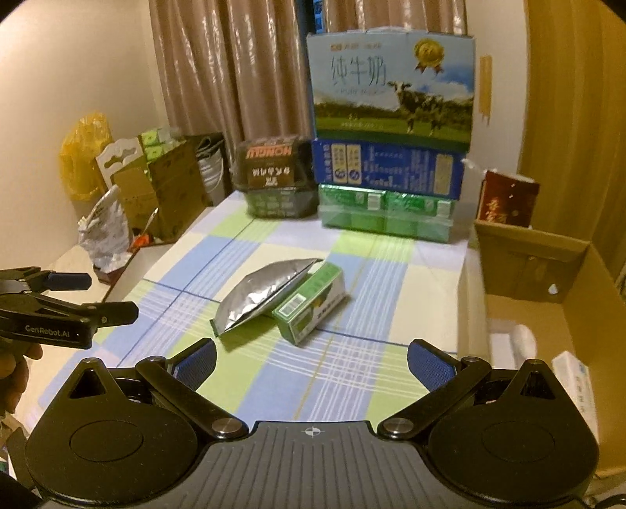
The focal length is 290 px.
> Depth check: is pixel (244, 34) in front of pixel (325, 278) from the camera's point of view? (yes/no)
No
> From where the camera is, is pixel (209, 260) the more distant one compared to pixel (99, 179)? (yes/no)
No
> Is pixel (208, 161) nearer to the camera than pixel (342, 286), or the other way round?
Pixel (342, 286)
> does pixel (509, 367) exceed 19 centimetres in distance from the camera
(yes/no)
Yes
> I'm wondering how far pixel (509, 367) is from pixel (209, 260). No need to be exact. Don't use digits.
Fifty-five centimetres
